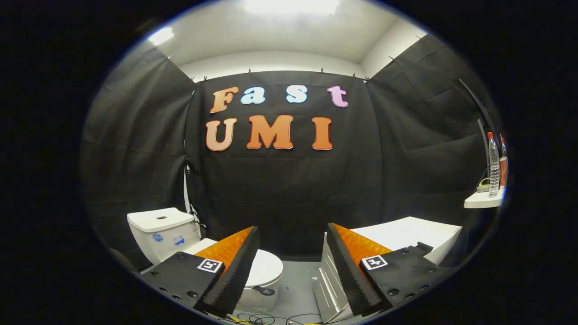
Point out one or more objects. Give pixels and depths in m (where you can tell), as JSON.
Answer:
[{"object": "booth wall", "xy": [289, 180], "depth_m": 1.168}, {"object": "white cabinet", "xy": [406, 232]}, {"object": "toilet", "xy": [263, 270]}]

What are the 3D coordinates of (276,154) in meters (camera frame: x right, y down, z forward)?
(-0.139, -0.095, 1.182)

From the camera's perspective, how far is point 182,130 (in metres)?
1.16

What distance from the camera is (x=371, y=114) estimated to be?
3.672 ft

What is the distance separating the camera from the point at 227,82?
4.069ft

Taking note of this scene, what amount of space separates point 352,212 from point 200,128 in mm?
1744

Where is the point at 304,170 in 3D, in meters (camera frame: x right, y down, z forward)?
(0.087, 0.056, 1.162)

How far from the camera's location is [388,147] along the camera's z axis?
1050mm

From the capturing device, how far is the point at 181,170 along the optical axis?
1193 millimetres

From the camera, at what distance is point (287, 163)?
117.3cm

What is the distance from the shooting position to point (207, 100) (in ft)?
4.09

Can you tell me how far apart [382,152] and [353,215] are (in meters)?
0.69

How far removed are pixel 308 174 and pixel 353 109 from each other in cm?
78.6

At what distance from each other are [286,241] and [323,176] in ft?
2.50

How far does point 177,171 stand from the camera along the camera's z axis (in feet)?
3.70
